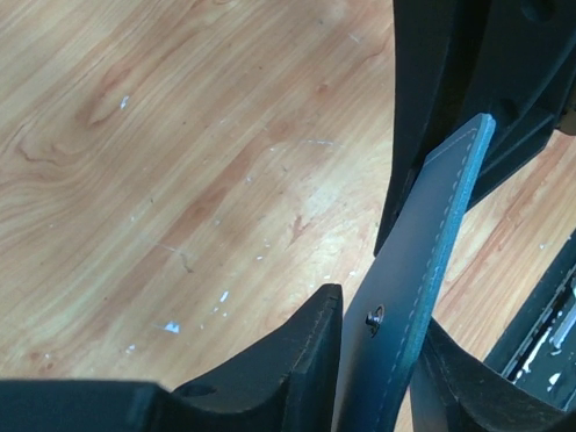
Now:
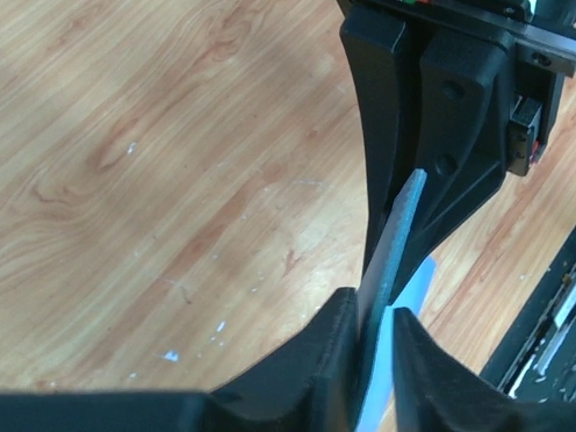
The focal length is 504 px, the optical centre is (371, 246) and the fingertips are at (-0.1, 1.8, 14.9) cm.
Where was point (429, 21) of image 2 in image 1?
out of view
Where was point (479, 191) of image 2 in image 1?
[523, 149]
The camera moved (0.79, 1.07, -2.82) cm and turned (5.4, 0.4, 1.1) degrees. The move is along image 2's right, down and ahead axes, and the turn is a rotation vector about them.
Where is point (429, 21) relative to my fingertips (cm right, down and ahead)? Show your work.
Match in image 1: out of view, so can't triangulate
Depth ≈ 14.6 cm
Right of the camera = (x - centre x) × depth / focal length = (429 - 371) × 14.6 / 504 = 1.7 cm
Down from the camera = (y - centre y) × depth / focal length = (21 - 246) × 14.6 / 504 = -6.5 cm
From the fingertips = (right, down, depth) - fingertips = (1.7, -6.5, 14.6) - (-0.1, 1.8, 14.9) = (1.8, -8.3, -0.3) cm
Between the fingers? no
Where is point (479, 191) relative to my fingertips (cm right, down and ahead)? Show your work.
Match in image 1: (523, 149)
Lens distortion: small
Without the rotation = (523, 149) rotated by (-5.4, -0.4, -1.1) degrees = (516, 195)
Disparity in x = 516 - 479 = 37 px
Pixels from centre = 516 - 371 = 145 px
Depth = (focal length × move right - pixels from centre × move ahead) / disparity = (504 × 0.79 - 145 × (-2.82)) / 37 = (398.16 - (-408.9)) / 37 = 807.06 / 37 = 21.8 cm
Right of the camera = (x - centre x) × depth / focal length = (479 - 371) × 21.8 / 504 = 4.7 cm
Down from the camera = (y - centre y) × depth / focal length = (191 - 246) × 21.8 / 504 = -2.4 cm
From the fingertips = (right, down, depth) - fingertips = (4.7, -2.4, 21.8) - (-0.1, 1.8, 14.9) = (4.8, -4.2, 6.9) cm
Between the fingers? no
